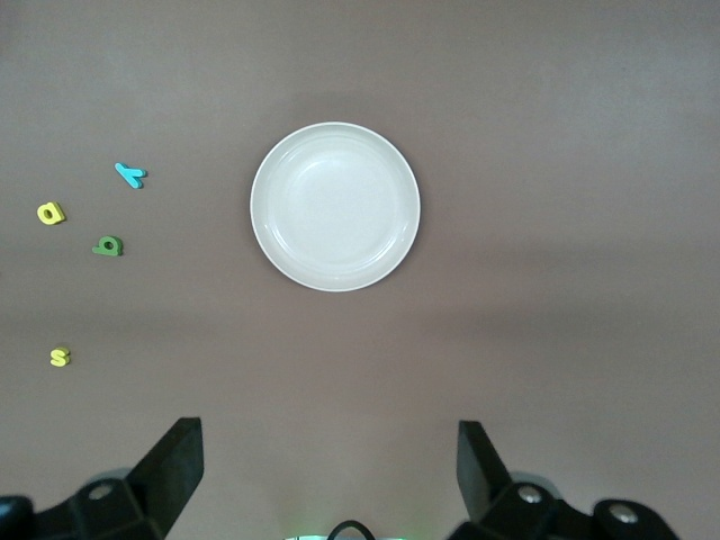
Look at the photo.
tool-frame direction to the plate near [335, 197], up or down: up
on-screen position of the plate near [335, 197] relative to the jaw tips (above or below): above
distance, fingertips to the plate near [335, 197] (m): 0.389
